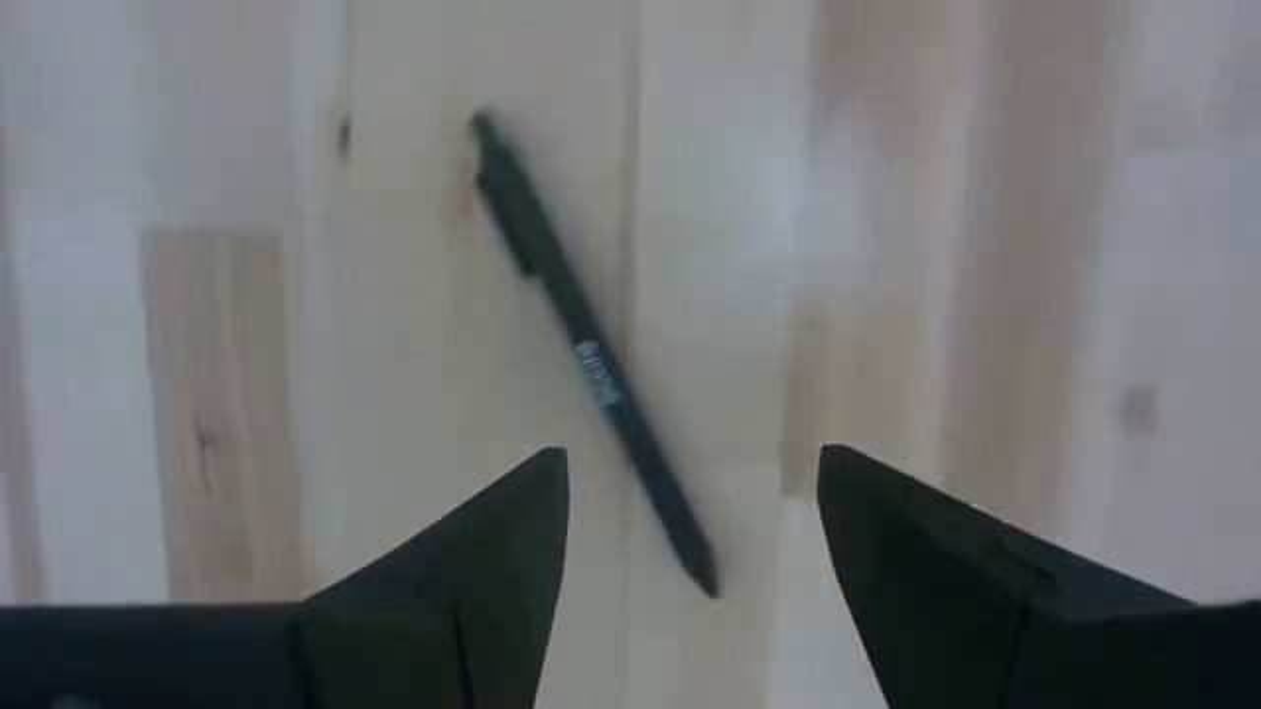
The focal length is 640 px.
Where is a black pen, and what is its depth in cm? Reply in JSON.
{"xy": [515, 205], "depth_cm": 16.6}
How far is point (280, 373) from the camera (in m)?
0.175
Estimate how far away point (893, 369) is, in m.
0.177
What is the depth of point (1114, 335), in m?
0.176
